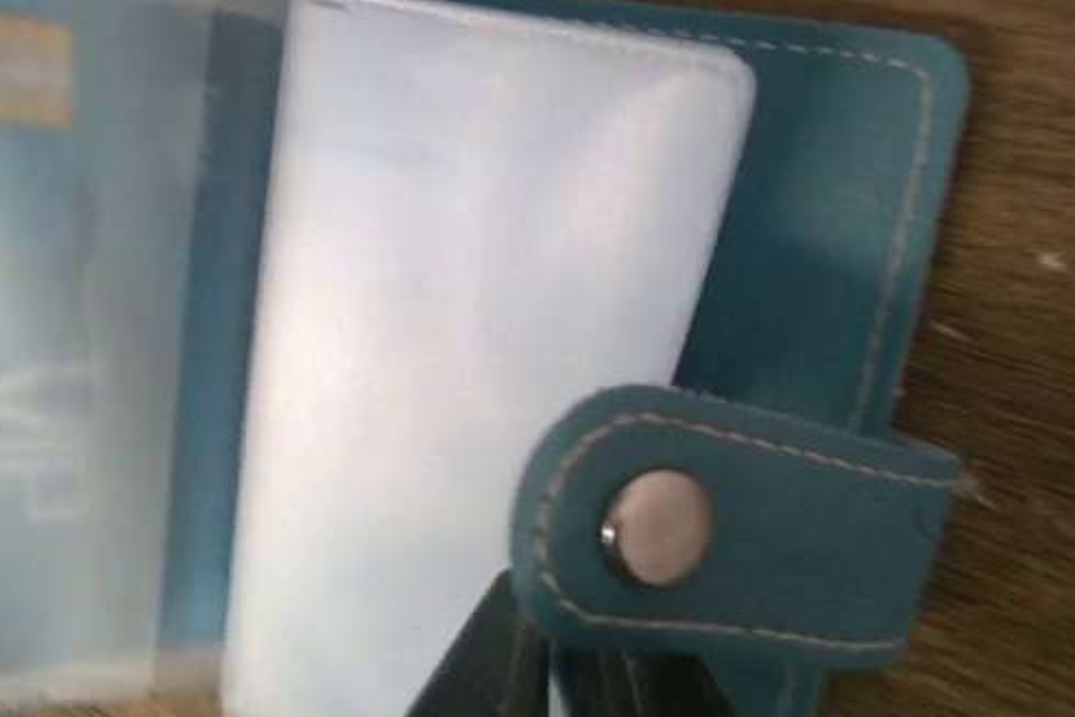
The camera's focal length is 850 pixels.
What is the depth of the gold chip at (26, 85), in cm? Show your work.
Actual size ≈ 1.1 cm
Opposite edges: (26, 20), (26, 125)
Apparent size = 125 - 20 = 105 px
Distance from the camera = focal length × actual size / apparent size = 850 × 1.1 / 105 = 8.9 cm
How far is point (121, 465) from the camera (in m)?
0.101
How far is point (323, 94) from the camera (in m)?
0.097
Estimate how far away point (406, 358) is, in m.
0.098
